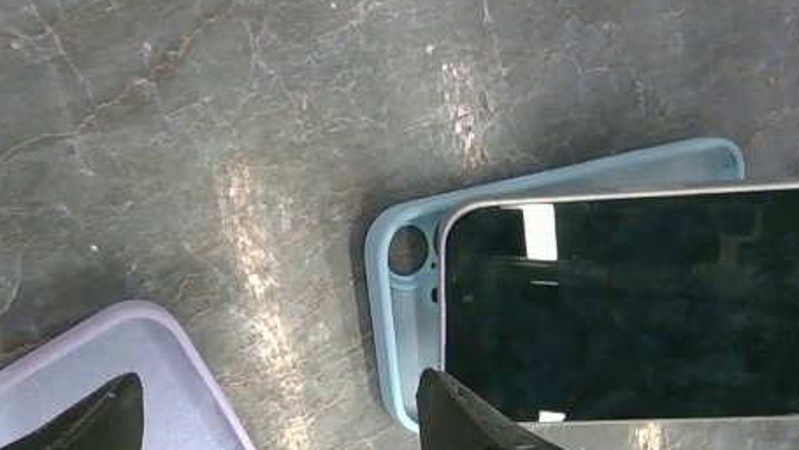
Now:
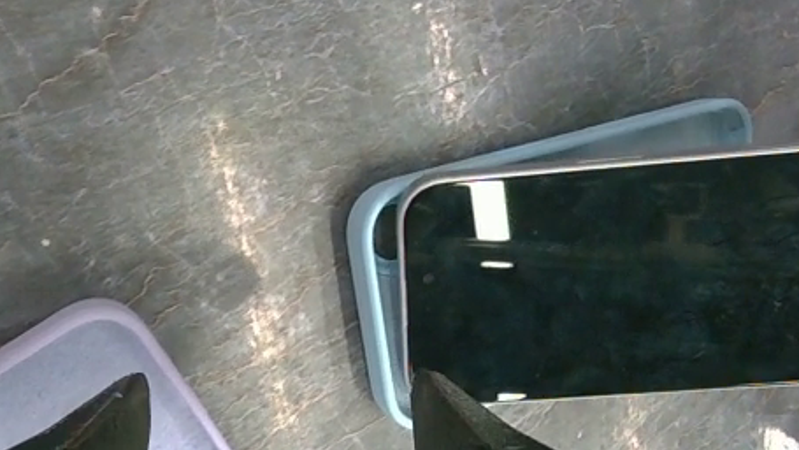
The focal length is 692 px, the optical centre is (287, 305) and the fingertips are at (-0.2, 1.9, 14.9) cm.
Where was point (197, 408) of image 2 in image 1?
[225, 406]
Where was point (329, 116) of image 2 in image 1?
[349, 144]
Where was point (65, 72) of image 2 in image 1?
[118, 98]
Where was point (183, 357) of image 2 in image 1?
[212, 358]
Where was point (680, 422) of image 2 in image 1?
[681, 444]
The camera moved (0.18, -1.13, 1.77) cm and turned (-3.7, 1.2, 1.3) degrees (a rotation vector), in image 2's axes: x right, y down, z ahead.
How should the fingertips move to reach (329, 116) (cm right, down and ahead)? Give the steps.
In image 1: (349, 144)
Lens distortion: small
Corrected for the turn = (349, 144) rotated by (3.7, -1.2, -1.3) degrees = (331, 95)
Parallax in y = 95 - 116 = -21 px
Pixels from centre = 95 - 305 = -210 px
Depth = (focal length · move down - pixels from centre · move ahead) / parallax = (692 · (-1.13) - (-210) · 1.77) / (-21) = (-781.96 - (-371.7)) / (-21) = -410.26 / (-21) = 19.5 cm
Right of the camera = (x - centre x) · depth / focal length = (329 - 287) · 19.5 / 692 = 1.2 cm
Down from the camera = (y - centre y) · depth / focal length = (116 - 305) · 19.5 / 692 = -5.3 cm
From the fingertips = (right, down, depth) - fingertips = (1.2, -5.3, 19.5) - (-0.2, 1.9, 14.9) = (1.4, -7.2, 4.6) cm
Is that point where the fingertips would close? no
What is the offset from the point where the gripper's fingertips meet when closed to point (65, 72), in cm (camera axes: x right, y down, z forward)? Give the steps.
In image 1: (118, 98)
Lens distortion: small
Corrected for the turn = (118, 98) rotated by (3.7, -1.2, -1.3) degrees = (93, 51)
Parallax in x = 93 - 65 = 28 px
Pixels from centre = 93 - 287 = -194 px
Depth = (focal length · move right - pixels from centre · move ahead) / parallax = (692 · 0.18 - (-194) · 1.77) / 28 = (124.56 - (-343.38)) / 28 = 467.94 / 28 = 16.7 cm
Right of the camera = (x - centre x) · depth / focal length = (65 - 287) · 16.7 / 692 = -5.4 cm
Down from the camera = (y - centre y) · depth / focal length = (72 - 305) · 16.7 / 692 = -5.6 cm
From the fingertips = (right, down, depth) - fingertips = (-5.4, -5.6, 16.7) - (-0.2, 1.9, 14.9) = (-5.2, -7.5, 1.8) cm
Is that point where the fingertips would close? no
